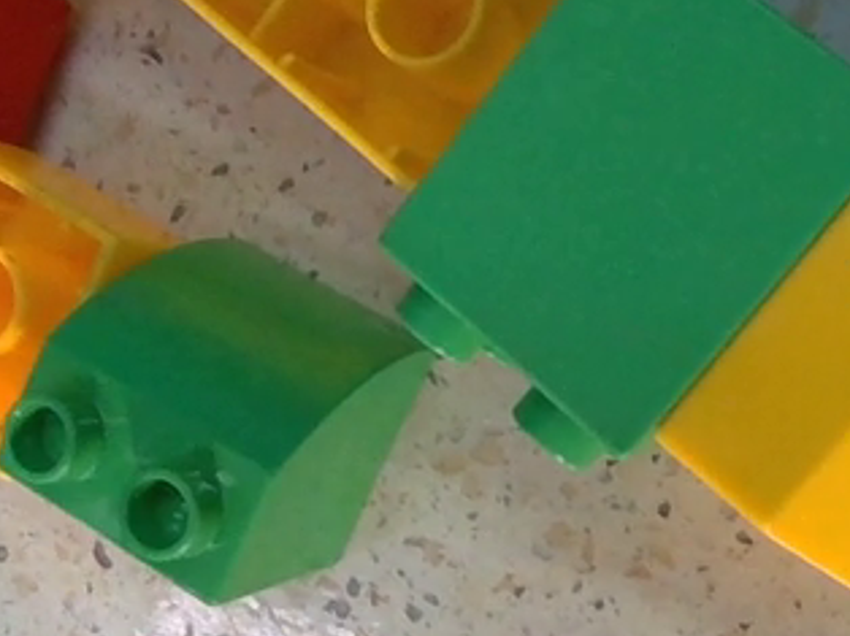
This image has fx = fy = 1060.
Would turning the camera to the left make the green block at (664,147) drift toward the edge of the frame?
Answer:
yes
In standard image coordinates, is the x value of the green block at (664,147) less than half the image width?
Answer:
no
